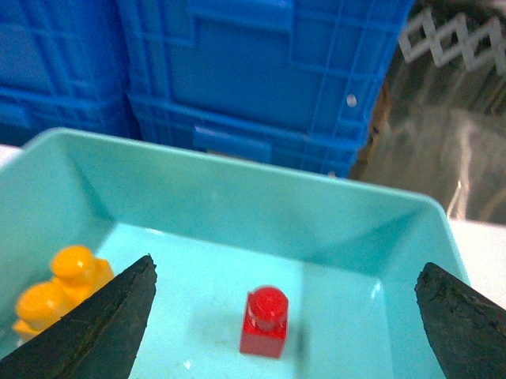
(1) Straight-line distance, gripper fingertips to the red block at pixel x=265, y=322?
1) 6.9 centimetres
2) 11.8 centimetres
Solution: 2
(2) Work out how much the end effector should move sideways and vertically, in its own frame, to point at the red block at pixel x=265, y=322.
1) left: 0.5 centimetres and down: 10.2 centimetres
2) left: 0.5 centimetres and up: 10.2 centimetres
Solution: 1
